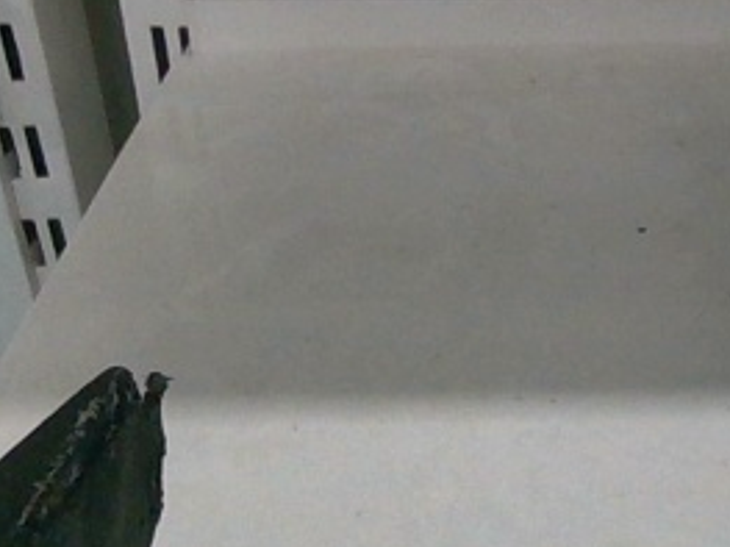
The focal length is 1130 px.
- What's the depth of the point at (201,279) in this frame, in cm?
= 34.2
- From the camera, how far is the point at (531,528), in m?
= 0.253
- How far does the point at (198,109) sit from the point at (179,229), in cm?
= 7.8
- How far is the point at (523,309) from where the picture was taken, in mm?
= 316
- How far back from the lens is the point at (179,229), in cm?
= 36.3
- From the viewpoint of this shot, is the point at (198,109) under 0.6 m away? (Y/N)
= Y
